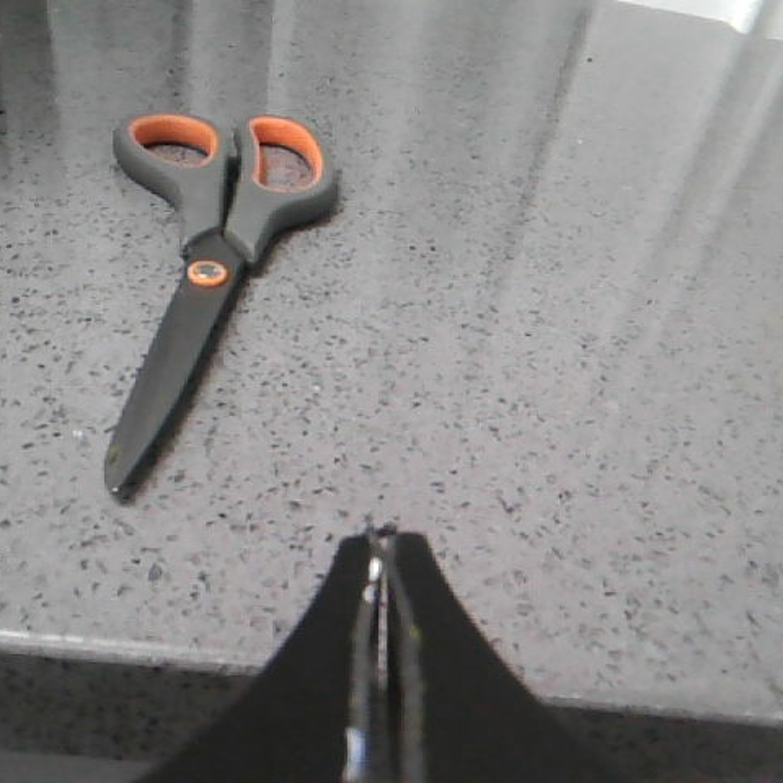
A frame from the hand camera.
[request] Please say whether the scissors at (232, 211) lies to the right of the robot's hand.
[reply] no
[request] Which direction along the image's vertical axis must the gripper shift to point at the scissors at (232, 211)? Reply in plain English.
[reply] In the wrist camera frame, the gripper points at the scissors at (232, 211) by going up.
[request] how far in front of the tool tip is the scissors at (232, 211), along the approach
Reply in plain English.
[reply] The approach depth from the fingertips to the scissors at (232, 211) is about 16.0 centimeters.
